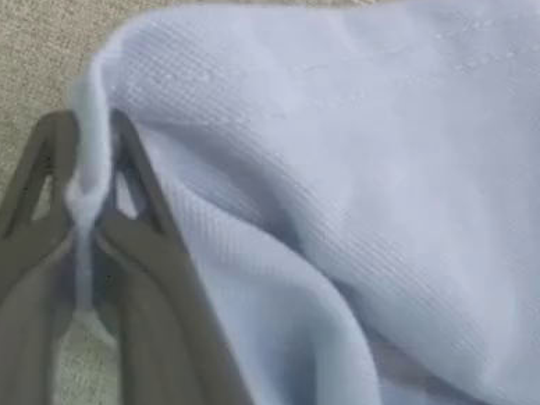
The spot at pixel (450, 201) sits sixteen centimetres from the camera.
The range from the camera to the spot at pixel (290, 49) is fourteen centimetres.
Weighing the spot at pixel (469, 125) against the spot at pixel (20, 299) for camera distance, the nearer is the spot at pixel (20, 299).
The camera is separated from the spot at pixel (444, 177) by sixteen centimetres.
